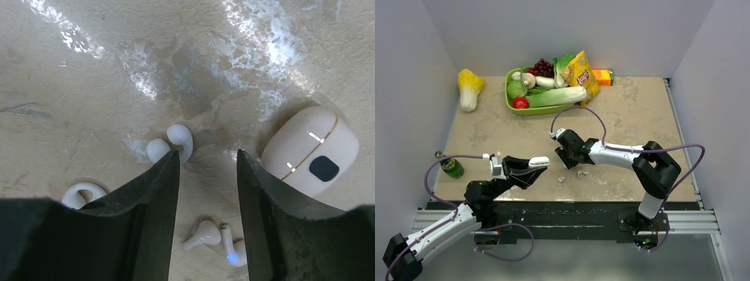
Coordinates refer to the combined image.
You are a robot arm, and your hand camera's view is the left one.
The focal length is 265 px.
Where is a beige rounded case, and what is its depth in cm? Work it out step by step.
Position in the image: (310, 150)
Opposite edges: (283, 125), (338, 176)
Size in the image = sqrt((338 - 283)^2 + (176 - 125)^2) = 75 px
Actual size ≈ 4.3 cm
Distance = focal length * actual size / size in the image = 265 * 4.3 / 75 = 15.2 cm
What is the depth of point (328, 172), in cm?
14.7
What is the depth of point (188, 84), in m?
0.150
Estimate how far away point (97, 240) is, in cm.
4.8
